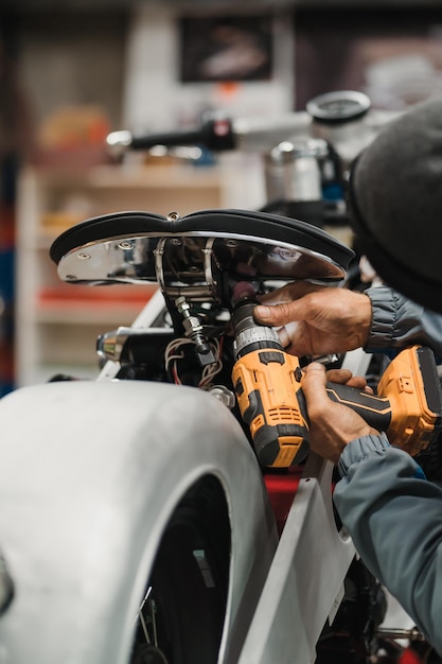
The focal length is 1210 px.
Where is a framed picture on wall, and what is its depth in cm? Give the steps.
Location: (225, 48)
Opposite edges: (179, 51), (271, 45)
Size in the image = sqrt((271 - 179)^2 + (51 - 45)^2) = 92 px
Physical size ≈ 35.2 cm
Depth = focal length * physical size / size in the image = 1210 * 35.2 / 92 = 463.0 cm
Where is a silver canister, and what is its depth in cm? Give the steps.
Location: (295, 170)
Opposite edges: (275, 199), (318, 138)
Size in the image = sqrt((318 - 275)^2 + (199 - 138)^2) = 75 px
Physical size ≈ 11.6 cm
Depth = focal length * physical size / size in the image = 1210 * 11.6 / 75 = 187.1 cm
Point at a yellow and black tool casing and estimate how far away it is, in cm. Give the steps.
Location: (272, 405)
Opposite edges: (259, 349), (287, 467)
Size in the image = sqrt((287 - 259)^2 + (467 - 349)^2) = 121 px
Physical size ≈ 13.3 cm
Depth = focal length * physical size / size in the image = 1210 * 13.3 / 121 = 133.0 cm
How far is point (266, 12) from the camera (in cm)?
454.6
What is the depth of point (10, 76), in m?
4.752
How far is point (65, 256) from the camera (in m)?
1.436
